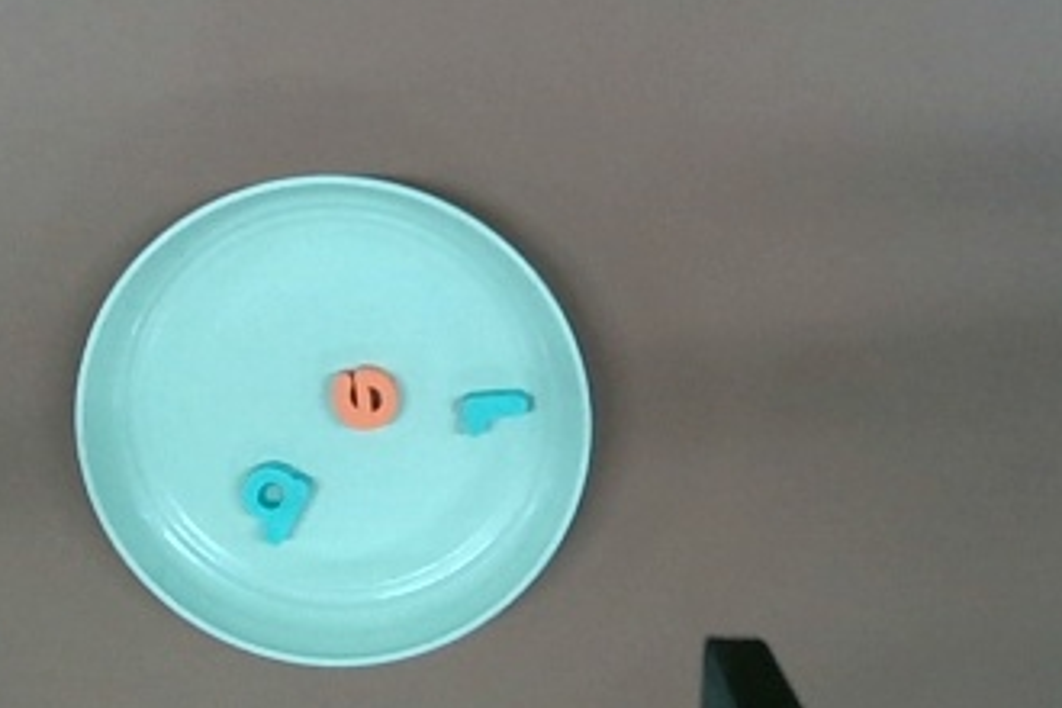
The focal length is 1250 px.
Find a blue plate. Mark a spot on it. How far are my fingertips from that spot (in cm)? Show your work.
Where the fingertips would meet: at (347, 664), depth ≈ 16.4 cm
Blue plate: at (316, 529), depth ≈ 50.7 cm
Ahead = object depth - fingertip depth = 50.7 - 16.4 = 34.3 cm
Right of the fingertips ≈ -3.5 cm
Down from the fingertips ≈ 7.0 cm
Total distance = sqrt(ahead^2 + right^2 + down^2) = sqrt(34.3^2 + (-3.5)^2 + 7.0^2) = 35.2 cm
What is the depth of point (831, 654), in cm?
51.5
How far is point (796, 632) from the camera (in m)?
0.514
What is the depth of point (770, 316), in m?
0.489
